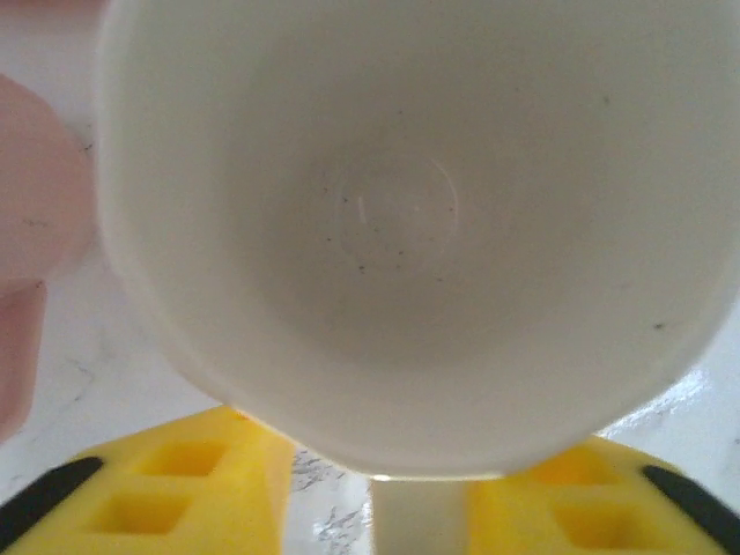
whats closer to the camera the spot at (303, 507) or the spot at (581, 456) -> Looks like the spot at (581, 456).
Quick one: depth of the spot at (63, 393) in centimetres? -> The camera is 16.9 centimetres from the spot at (63, 393).
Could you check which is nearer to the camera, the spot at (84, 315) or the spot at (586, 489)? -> the spot at (586, 489)
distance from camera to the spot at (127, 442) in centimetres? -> I'd estimate 7.1 centimetres.
